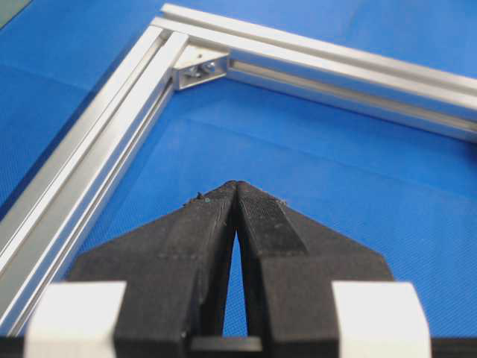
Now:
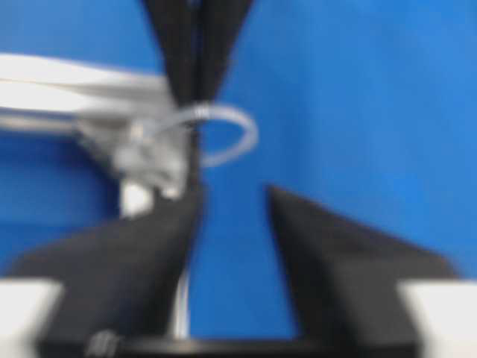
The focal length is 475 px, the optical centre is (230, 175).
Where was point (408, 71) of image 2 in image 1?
out of view
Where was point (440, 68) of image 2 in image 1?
out of view
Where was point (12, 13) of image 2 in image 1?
[410, 46]
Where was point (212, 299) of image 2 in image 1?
out of view
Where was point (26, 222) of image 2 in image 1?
[449, 193]
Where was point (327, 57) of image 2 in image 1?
out of view
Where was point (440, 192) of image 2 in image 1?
out of view
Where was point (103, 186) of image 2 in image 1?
out of view
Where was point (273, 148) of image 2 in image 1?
out of view
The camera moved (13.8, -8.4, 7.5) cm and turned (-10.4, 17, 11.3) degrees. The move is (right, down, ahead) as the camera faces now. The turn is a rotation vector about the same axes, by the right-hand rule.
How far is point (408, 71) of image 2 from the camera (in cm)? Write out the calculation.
Match in image 1: out of view, so can't triangulate
Estimated depth ~ 34.3 cm
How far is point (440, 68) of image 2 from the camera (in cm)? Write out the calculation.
Match in image 1: out of view, so can't triangulate
Estimated depth ~ 35.2 cm
